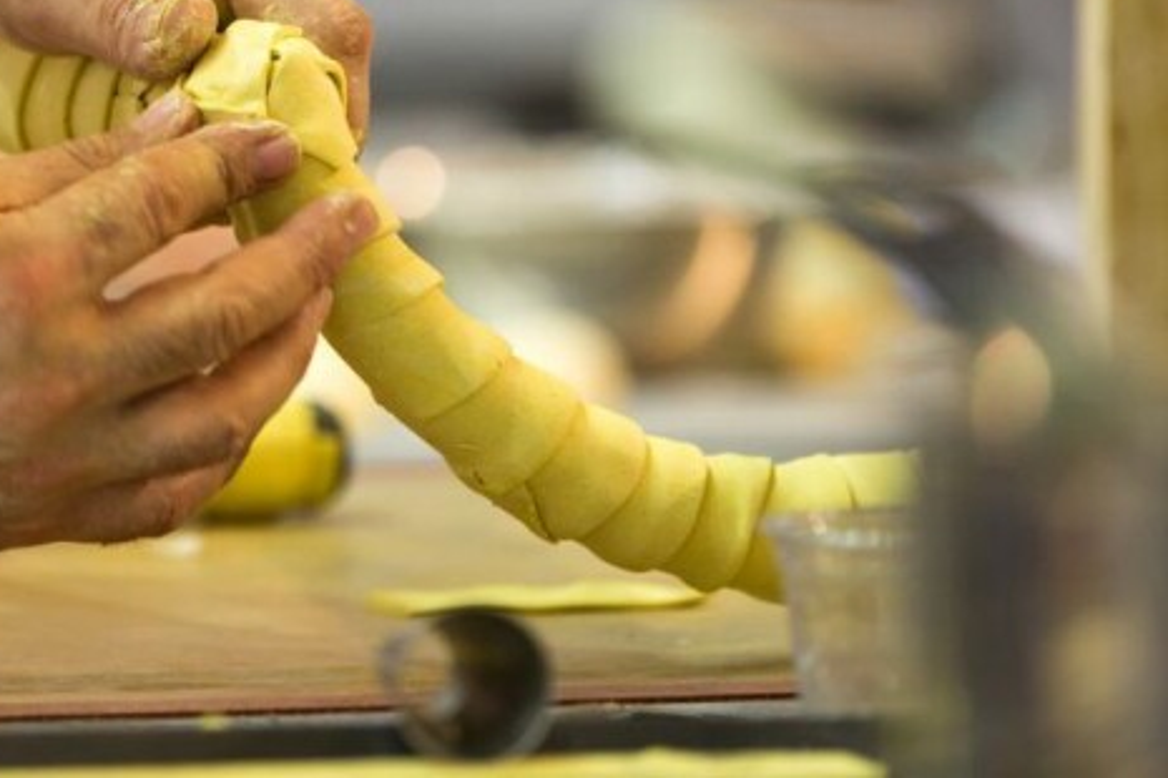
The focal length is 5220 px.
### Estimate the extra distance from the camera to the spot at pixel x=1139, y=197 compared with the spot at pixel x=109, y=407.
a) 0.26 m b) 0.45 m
b

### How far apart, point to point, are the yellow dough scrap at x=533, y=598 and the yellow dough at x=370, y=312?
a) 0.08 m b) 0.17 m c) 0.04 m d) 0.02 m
b

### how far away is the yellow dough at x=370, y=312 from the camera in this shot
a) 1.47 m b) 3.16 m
a

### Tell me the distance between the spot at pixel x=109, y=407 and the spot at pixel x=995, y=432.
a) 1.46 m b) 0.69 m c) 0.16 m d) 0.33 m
d

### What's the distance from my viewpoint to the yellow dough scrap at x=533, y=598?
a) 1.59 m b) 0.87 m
a

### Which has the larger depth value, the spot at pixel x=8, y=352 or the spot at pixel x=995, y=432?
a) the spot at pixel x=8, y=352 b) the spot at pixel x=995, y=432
a

